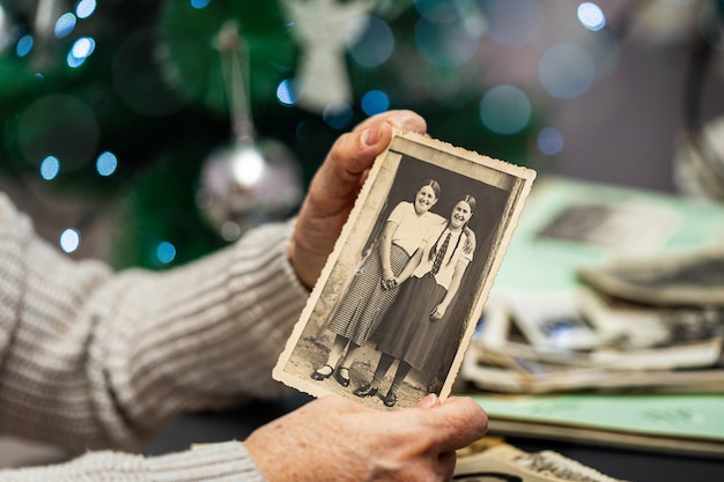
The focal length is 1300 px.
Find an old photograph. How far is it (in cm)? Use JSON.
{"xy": [407, 275], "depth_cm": 60.2}
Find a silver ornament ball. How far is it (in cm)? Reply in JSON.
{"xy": [249, 186], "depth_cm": 93.0}
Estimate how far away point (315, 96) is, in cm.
97.9
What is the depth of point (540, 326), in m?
0.808
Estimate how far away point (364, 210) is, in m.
0.618
